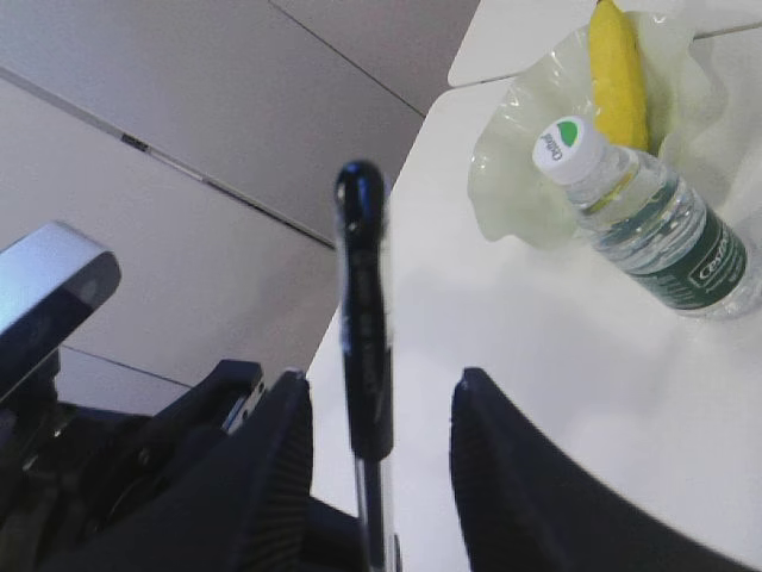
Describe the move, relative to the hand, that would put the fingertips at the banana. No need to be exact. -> right 0.21m; up 0.02m; forward 0.40m
